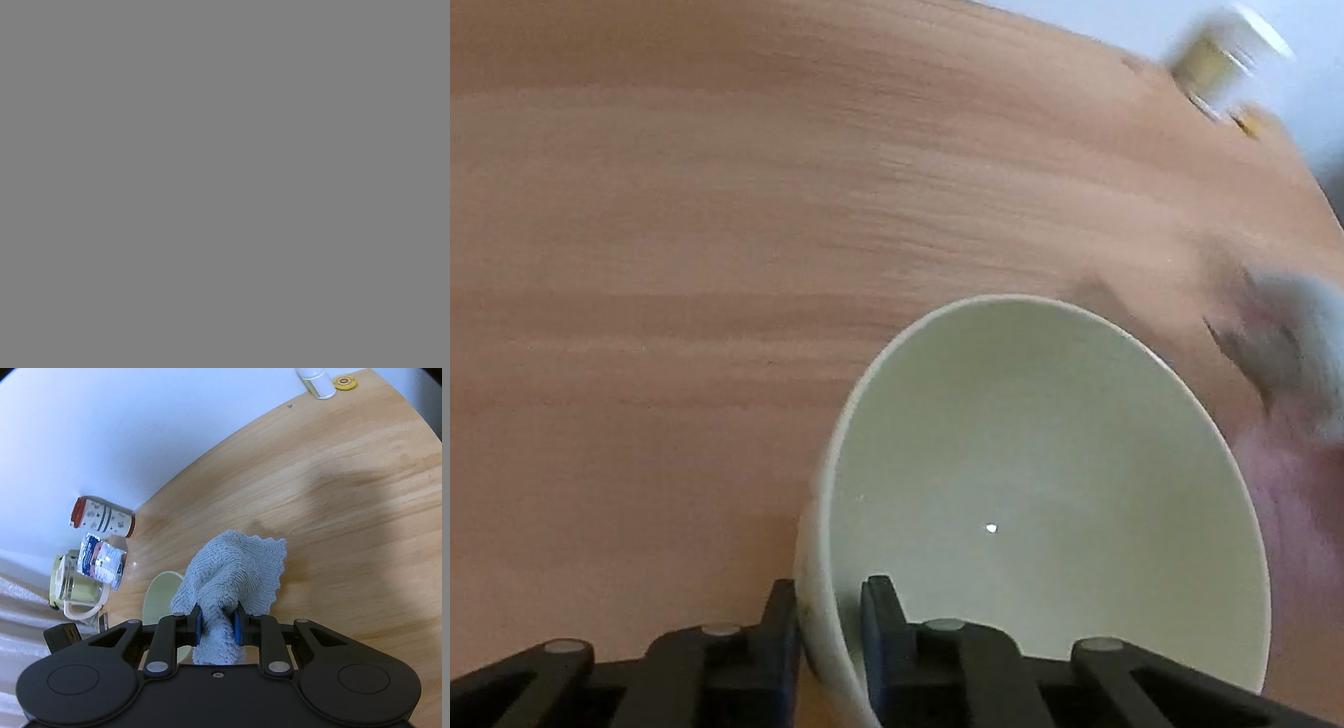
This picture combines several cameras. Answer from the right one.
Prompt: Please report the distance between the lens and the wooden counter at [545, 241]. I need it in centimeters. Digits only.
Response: 24.8

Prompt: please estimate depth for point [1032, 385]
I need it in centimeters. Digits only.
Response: 18.7

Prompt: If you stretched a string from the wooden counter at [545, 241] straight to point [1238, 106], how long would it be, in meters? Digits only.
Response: 0.562

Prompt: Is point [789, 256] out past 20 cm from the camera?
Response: yes

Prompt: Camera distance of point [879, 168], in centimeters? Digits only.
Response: 33.2

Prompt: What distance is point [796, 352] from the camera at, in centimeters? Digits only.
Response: 25.9

